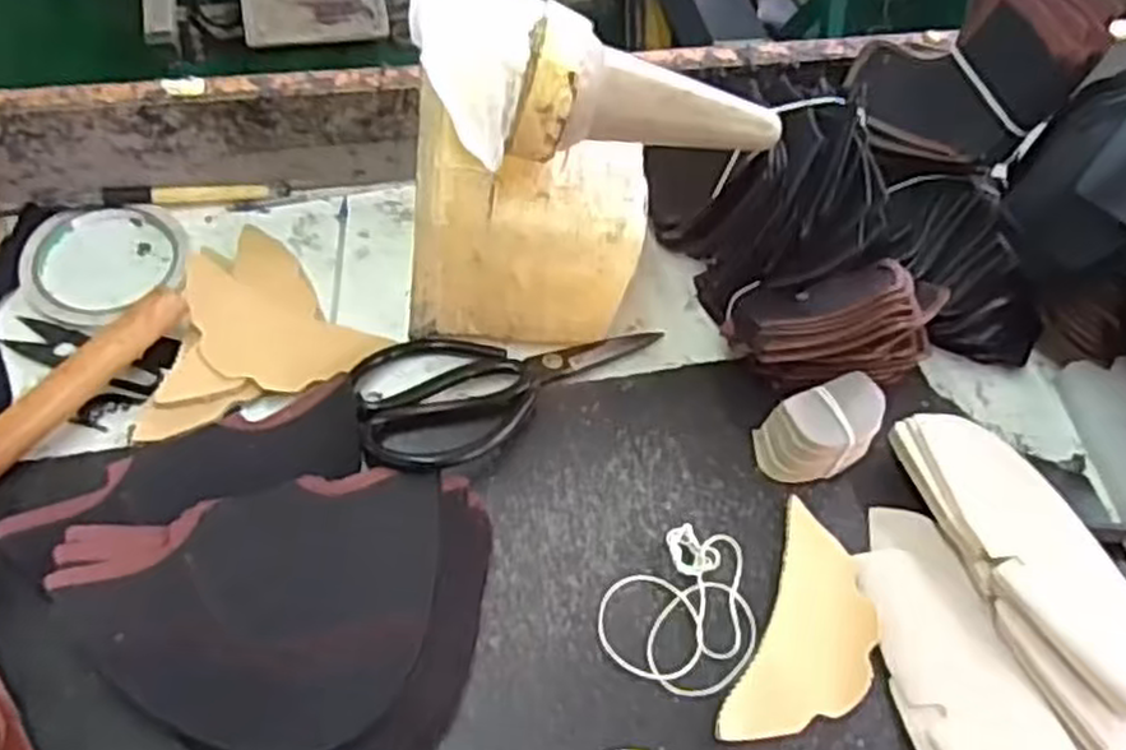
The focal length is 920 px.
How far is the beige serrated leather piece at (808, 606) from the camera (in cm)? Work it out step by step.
Edge pixels: (799, 498), (720, 741)
Real span: about 13.2 cm
Span in the image = sqrt((799 - 720)^2 + (741 - 498)^2) = 256 px
Depth = focal length * real span / span in the image = 920 * 13.2 / 256 = 47.4 cm
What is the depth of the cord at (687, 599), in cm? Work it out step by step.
Edge pixels: (688, 522), (688, 698)
Real span: about 9.1 cm
Span in the image = 698 - 522 = 176 px
Depth = focal length * real span / span in the image = 920 * 9.1 / 176 = 47.6 cm
